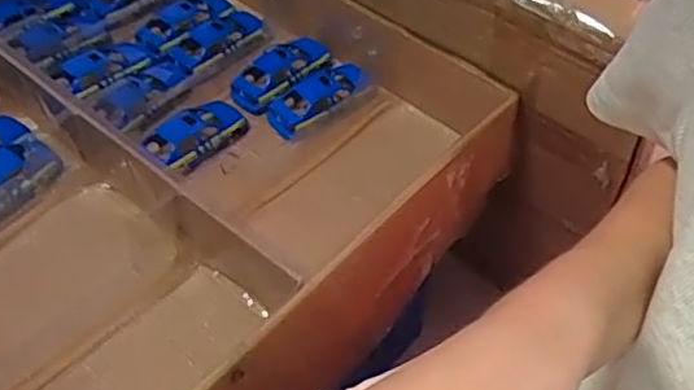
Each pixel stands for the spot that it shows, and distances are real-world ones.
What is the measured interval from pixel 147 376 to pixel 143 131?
11.06 inches

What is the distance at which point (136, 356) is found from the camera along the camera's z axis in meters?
0.616

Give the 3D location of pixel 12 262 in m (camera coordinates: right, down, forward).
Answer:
(-0.308, 0.062, 0.688)

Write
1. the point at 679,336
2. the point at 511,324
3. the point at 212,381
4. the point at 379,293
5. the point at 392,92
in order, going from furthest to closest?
1. the point at 392,92
2. the point at 379,293
3. the point at 212,381
4. the point at 679,336
5. the point at 511,324

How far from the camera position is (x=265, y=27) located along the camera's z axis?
861 mm

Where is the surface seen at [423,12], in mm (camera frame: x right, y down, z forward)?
(80, -191, 754)

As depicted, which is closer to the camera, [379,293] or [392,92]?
[379,293]

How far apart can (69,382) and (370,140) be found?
0.387 meters

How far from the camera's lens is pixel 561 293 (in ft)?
0.762

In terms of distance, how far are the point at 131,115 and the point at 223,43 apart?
153 mm

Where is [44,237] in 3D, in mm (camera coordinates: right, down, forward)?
(-286, 40, 705)

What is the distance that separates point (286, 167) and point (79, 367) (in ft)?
0.891

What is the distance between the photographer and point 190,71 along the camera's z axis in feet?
2.760

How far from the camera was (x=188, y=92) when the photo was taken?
2.634 ft

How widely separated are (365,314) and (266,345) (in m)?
0.153

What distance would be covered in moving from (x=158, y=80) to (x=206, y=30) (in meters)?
0.093

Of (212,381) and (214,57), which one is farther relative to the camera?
(214,57)

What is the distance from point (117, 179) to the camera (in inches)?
28.67

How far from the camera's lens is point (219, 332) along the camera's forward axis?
25.06 inches

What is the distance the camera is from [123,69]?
831 mm

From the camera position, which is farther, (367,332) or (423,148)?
(423,148)

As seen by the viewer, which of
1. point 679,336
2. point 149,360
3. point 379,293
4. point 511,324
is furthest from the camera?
point 379,293

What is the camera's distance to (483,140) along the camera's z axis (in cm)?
71.7
